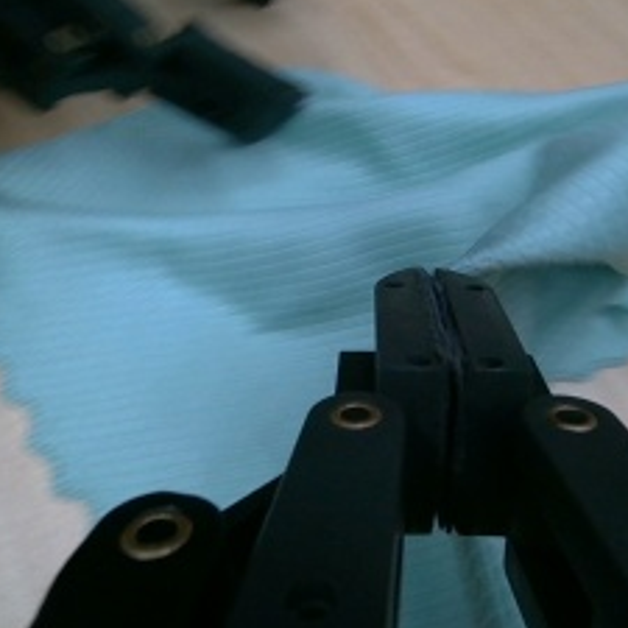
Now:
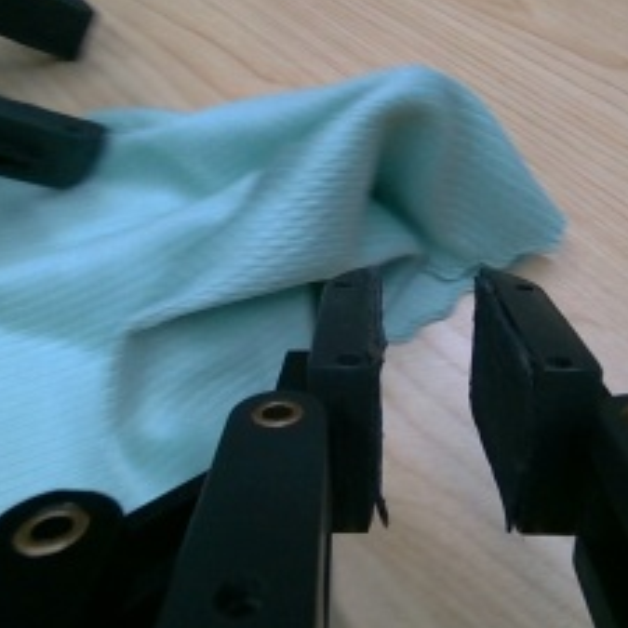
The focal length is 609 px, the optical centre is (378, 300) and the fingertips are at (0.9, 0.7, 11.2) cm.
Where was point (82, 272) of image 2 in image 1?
[272, 241]
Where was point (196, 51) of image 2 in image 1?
[392, 22]
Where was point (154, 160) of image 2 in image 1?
[351, 135]
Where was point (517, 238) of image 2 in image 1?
out of view
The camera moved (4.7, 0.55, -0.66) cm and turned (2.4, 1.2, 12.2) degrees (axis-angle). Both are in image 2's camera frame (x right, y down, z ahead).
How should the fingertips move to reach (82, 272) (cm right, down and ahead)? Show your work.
In image 1: (272, 241)
Lens distortion: small
Corrected for the turn = (272, 241) rotated by (-2.4, -1.2, -12.2) degrees = (252, 291)
Parallax in x = 252 - 82 = 170 px
Pixels from centre = 252 - 378 = -126 px
Depth = (focal length * move right - pixels from centre * move ahead) / parallax = (609 * 4.7 - (-126) * (-0.66)) / 170 = (2862.3 - 83.16) / 170 = 2779.14 / 170 = 16.3 cm
Right of the camera = (x - centre x) * depth / focal length = (82 - 378) * 16.3 / 609 = -7.9 cm
Down from the camera = (y - centre y) * depth / focal length = (272 - 300) * 16.3 / 609 = -0.7 cm
From the fingertips = (right, down, depth) - fingertips = (-7.9, -0.7, 16.3) - (0.9, 0.7, 11.2) = (-8.8, -1.4, 5.1) cm
Would closing now pinch that exact spot? no
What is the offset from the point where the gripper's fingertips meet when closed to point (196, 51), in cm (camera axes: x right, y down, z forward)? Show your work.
In image 1: (392, 22)
Lens distortion: small
Corrected for the turn = (392, 22) rotated by (-2.4, -1.2, -12.2) degrees = (324, 56)
Parallax in x = 324 - 196 = 128 px
Pixels from centre = 324 - 378 = -54 px
Depth = (focal length * move right - pixels from centre * move ahead) / parallax = (609 * 4.7 - (-54) * (-0.66)) / 128 = (2862.3 - 35.64) / 128 = 2826.66 / 128 = 22.1 cm
Right of the camera = (x - centre x) * depth / focal length = (196 - 378) * 22.1 / 609 = -6.6 cm
Down from the camera = (y - centre y) * depth / focal length = (51 - 300) * 22.1 / 609 = -9.0 cm
From the fingertips = (right, down, depth) - fingertips = (-6.6, -9.0, 22.1) - (0.9, 0.7, 11.2) = (-7.5, -9.7, 10.9) cm
Would closing now pinch that exact spot? no
